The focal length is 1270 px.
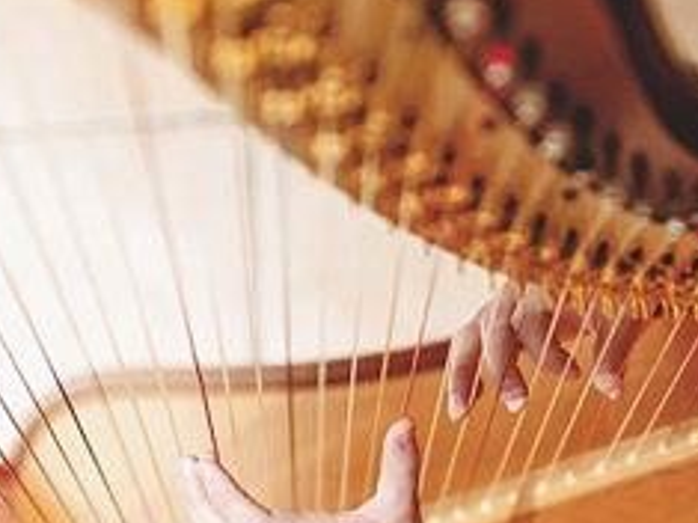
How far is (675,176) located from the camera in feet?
2.26

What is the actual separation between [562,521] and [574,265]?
477 millimetres

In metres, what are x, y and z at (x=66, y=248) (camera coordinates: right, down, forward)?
(-0.42, -0.02, 1.98)

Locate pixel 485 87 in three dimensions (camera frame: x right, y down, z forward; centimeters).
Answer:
(6, -8, 59)

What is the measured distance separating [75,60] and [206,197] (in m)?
0.25

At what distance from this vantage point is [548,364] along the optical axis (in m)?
1.14

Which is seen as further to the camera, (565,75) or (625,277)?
(625,277)

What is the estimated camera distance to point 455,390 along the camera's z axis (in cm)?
116

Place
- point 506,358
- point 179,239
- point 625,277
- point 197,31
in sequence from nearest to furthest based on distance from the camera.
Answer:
point 197,31, point 625,277, point 506,358, point 179,239

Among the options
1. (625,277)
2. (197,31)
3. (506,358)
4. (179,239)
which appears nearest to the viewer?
(197,31)

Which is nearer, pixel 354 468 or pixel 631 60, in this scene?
pixel 631 60

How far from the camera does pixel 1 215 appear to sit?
197cm

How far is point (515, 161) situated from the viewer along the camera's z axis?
669mm

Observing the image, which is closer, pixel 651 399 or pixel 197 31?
pixel 197 31

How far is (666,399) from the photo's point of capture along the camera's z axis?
120 cm

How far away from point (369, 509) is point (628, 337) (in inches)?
11.5

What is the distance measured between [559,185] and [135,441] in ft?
2.43

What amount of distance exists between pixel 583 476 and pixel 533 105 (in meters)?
0.69

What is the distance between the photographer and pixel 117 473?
1.32m

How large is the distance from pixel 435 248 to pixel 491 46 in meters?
0.24

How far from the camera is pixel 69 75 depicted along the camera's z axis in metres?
1.74

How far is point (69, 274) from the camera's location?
1.94 m

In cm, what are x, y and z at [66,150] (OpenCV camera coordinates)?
(-39, -15, 186)
